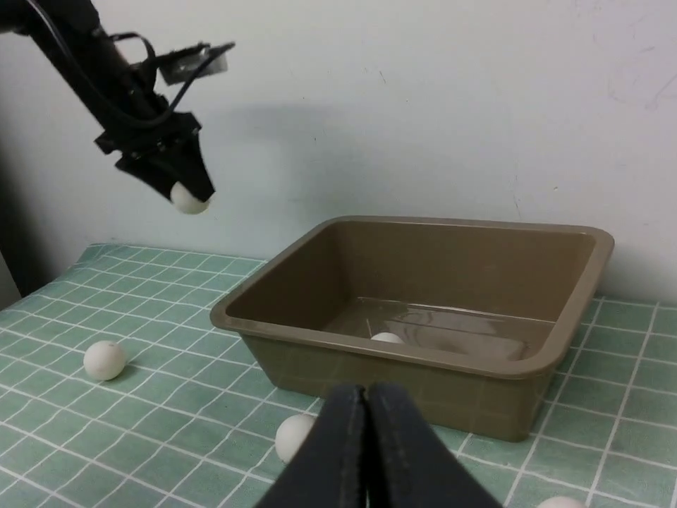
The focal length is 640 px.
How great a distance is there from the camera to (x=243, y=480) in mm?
504

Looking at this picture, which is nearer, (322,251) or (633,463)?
(633,463)

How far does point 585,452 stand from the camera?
0.443 m

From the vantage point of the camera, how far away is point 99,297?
916 mm

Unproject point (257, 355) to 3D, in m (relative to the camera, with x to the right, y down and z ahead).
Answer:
(-0.073, 0.091, 0.576)

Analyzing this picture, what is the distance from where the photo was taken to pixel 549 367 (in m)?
0.412

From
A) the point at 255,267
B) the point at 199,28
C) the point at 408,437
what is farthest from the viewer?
the point at 255,267

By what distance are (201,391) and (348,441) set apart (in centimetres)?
57.1

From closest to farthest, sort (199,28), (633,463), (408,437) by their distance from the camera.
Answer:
1. (408,437)
2. (633,463)
3. (199,28)

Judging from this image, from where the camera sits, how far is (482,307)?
25.54 inches

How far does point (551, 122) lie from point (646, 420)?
0.879 feet

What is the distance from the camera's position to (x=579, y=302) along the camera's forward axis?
45.3cm

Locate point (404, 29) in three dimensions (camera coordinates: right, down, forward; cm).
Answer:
(6.2, -21.0, 60.6)

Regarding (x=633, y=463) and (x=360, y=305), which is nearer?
(x=633, y=463)

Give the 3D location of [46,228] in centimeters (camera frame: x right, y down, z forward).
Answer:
(-51.6, -4.5, 114.2)

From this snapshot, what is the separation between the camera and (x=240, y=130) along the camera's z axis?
782 mm

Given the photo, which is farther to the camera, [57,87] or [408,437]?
[57,87]

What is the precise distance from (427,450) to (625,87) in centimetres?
52.3

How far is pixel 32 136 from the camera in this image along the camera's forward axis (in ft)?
3.347

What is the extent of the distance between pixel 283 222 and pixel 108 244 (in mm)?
416

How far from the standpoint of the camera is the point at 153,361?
712 mm

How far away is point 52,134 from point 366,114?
0.563 metres

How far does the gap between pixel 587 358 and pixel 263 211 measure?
451 millimetres
